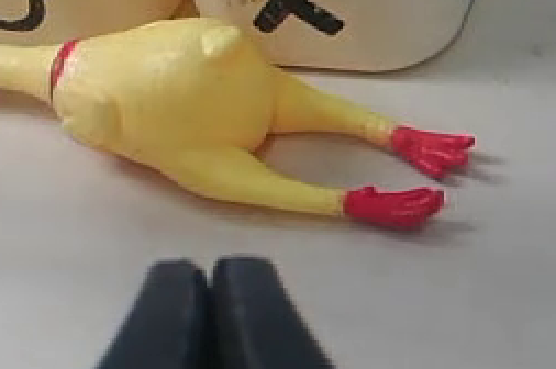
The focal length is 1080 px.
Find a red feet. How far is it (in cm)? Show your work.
Pixel: (405, 209)
Endpoints: (343, 208), (440, 208)
Apparent size = 440 − 343 = 97 px
True size ≈ 4.5 cm
Depth = focal length × true size ÷ apparent size = 1080 × 4.5 ÷ 97 = 50.1 cm
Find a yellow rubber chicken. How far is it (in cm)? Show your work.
Pixel: (181, 95)
Endpoints: (152, 167), (204, 17)
Apparent size = √((204 − 152)² + (167 − 17)²) = 159 px
True size ≈ 8.2 cm
Depth = focal length × true size ÷ apparent size = 1080 × 8.2 ÷ 159 = 55.7 cm
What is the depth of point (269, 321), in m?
0.100
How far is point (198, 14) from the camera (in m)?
0.682
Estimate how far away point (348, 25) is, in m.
0.583
